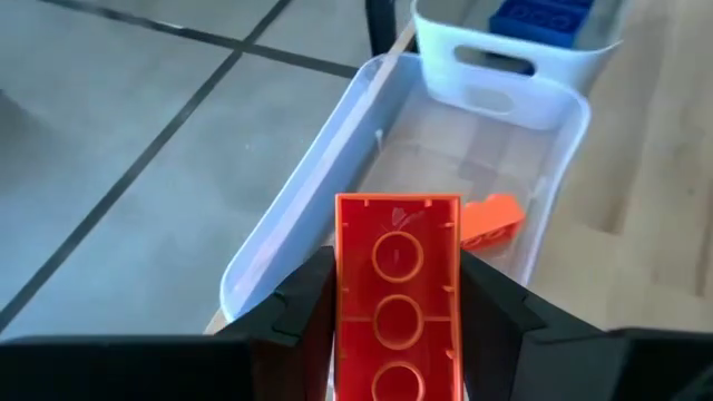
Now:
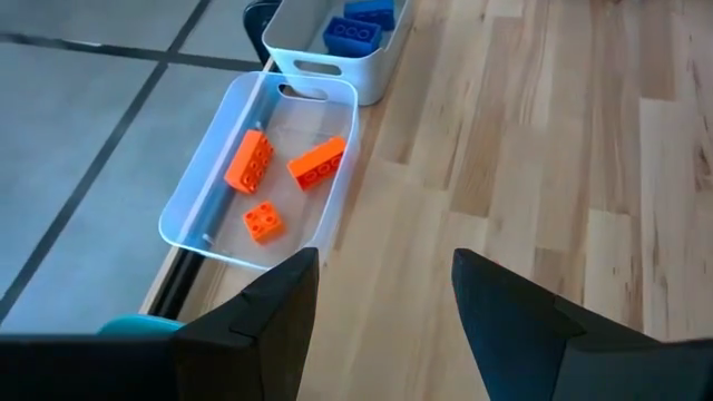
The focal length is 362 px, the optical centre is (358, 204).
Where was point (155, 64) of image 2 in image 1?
[230, 51]
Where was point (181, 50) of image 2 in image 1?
[257, 42]
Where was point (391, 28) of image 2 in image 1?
[582, 22]
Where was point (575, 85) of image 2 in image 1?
out of view
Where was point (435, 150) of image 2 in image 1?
[670, 220]
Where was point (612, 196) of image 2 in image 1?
out of view
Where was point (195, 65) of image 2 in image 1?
[269, 58]
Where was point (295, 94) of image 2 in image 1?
[431, 92]
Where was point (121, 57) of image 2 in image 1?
[199, 42]
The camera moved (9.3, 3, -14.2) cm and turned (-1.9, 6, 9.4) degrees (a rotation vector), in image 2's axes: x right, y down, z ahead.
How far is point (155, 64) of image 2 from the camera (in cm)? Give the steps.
Match in image 1: (230, 51)
Lens distortion: small
With the camera's turn undone = (230, 51) rotated by (1.9, -6, -9.4) degrees = (157, 57)
Shift in y = 57 − 64 = -7 px, too small to triangulate
Estimated depth ≈ 192.0 cm
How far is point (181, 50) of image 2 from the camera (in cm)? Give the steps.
Match in image 1: (257, 42)
Lens distortion: small
With the camera's turn undone = (257, 42) rotated by (1.9, -6, -9.4) degrees = (185, 44)
Shift in y = 44 − 50 = -6 px, too small to triangulate
Estimated depth ≈ 194.7 cm
